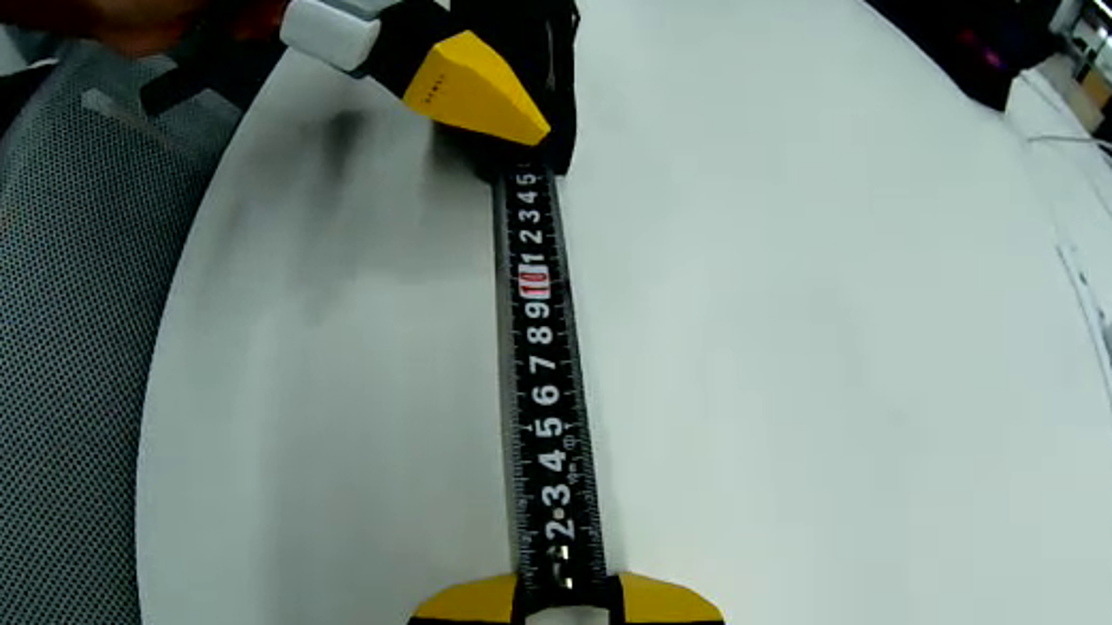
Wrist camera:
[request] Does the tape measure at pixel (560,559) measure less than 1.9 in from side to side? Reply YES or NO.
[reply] YES
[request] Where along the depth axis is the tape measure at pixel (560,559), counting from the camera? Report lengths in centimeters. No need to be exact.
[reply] Looks like 11 cm.
